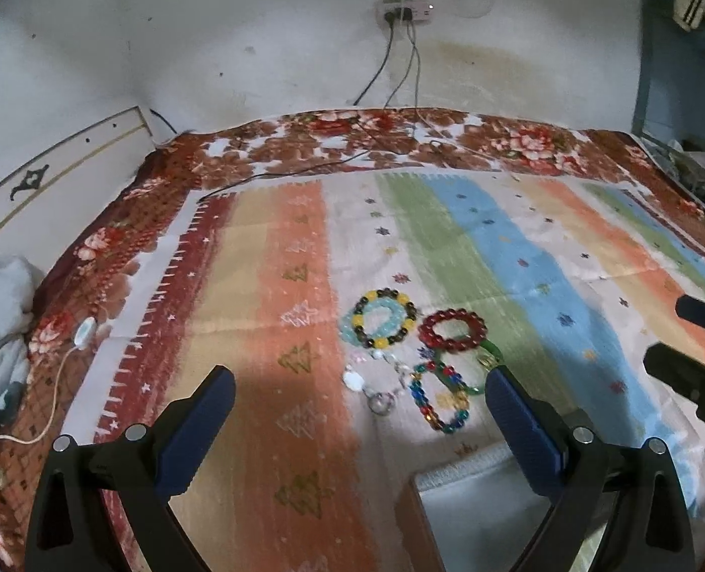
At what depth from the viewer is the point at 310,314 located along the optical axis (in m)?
0.35

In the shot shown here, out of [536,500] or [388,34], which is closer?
[536,500]

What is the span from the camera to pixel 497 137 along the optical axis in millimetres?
835

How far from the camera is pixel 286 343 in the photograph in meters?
0.32

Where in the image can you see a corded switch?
[84, 332]

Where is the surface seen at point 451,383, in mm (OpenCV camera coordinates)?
(93, 93, 273)

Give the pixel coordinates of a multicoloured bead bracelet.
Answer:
(440, 400)

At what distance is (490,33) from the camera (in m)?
0.74

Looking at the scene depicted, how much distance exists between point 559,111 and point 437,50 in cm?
57.1

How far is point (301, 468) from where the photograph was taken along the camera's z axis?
0.21 m

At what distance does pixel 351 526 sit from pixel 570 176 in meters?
1.01

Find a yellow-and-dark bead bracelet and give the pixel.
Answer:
(383,318)

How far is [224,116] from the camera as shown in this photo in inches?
36.43

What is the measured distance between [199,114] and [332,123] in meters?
0.50

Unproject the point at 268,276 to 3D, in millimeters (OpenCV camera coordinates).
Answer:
(-112, -12, 403)

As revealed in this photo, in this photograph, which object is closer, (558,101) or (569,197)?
(569,197)

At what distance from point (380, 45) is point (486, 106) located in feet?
1.46

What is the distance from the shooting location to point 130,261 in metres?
0.44

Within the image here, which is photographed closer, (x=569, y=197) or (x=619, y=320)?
(x=619, y=320)

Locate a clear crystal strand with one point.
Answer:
(380, 380)

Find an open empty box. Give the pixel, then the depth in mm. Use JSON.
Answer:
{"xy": [461, 495], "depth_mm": 184}

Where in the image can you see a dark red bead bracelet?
(451, 330)

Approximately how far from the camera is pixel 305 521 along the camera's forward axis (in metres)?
0.17
